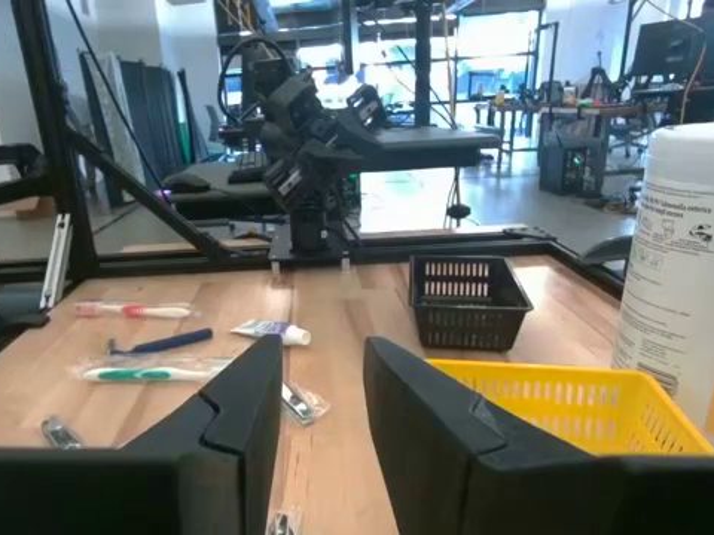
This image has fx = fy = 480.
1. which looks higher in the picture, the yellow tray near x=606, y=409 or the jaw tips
the jaw tips
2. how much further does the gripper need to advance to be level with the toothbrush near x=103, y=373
31.5 cm
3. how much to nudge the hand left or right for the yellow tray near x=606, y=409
21.3 cm right
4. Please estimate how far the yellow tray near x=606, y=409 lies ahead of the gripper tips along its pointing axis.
18.4 cm
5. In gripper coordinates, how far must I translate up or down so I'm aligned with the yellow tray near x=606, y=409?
15.3 cm down
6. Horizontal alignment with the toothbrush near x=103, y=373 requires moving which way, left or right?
left
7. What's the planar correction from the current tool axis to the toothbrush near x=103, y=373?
19.3 cm left, then 20.8 cm down
